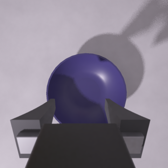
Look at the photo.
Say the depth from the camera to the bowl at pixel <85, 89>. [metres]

0.265

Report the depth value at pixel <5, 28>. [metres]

0.271

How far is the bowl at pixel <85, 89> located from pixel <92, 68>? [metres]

0.045

